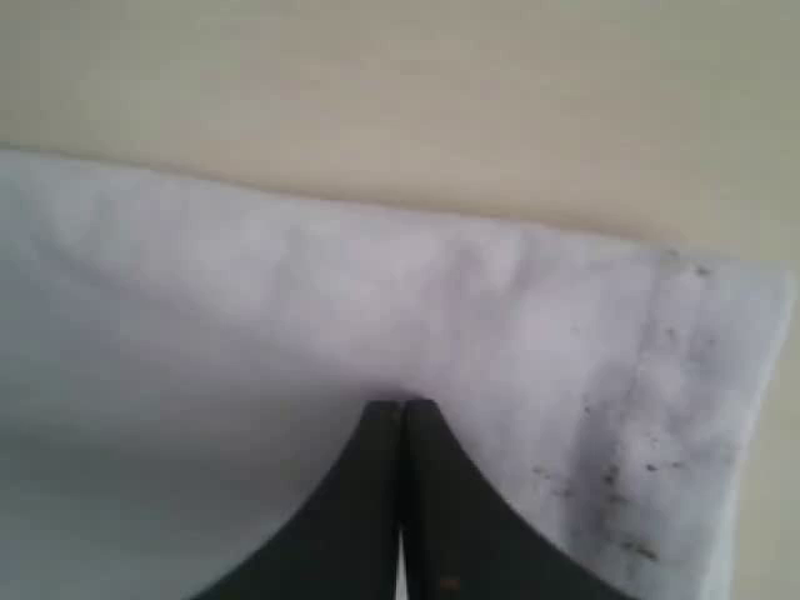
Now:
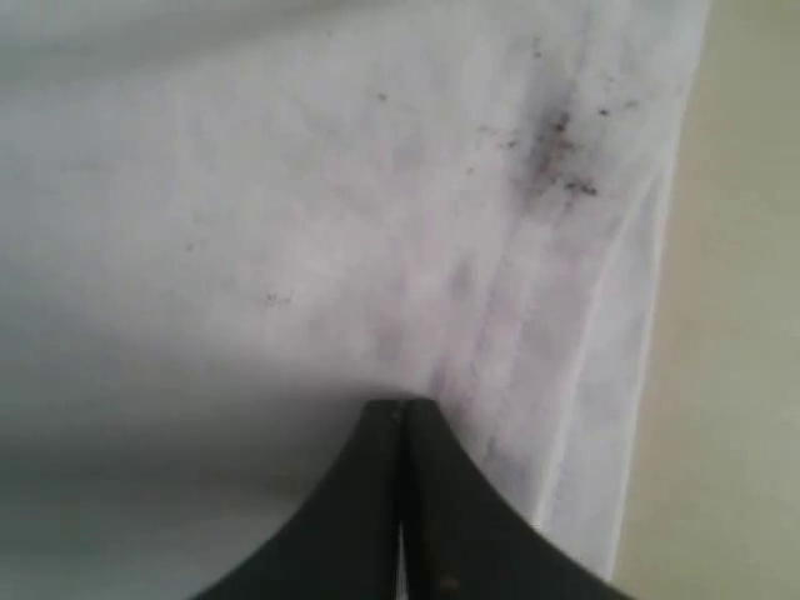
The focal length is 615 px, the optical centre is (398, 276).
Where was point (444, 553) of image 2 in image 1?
on the gripper
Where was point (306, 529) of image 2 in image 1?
on the gripper
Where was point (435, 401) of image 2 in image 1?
moved
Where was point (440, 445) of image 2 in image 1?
on the gripper
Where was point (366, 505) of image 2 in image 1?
on the gripper
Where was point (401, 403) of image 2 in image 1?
on the gripper
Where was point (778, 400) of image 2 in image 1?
out of view
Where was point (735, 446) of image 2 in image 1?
out of view
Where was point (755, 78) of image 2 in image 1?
out of view
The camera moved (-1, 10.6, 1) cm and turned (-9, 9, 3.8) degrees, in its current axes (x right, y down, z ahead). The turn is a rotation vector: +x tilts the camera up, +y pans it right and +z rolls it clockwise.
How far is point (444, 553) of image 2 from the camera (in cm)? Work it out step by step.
Same point in image 1: it moves with the camera, so can't triangulate
Depth ≈ 6.9 cm
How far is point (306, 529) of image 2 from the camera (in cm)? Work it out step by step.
Same point in image 1: it moves with the camera, so can't triangulate
Depth ≈ 7.4 cm
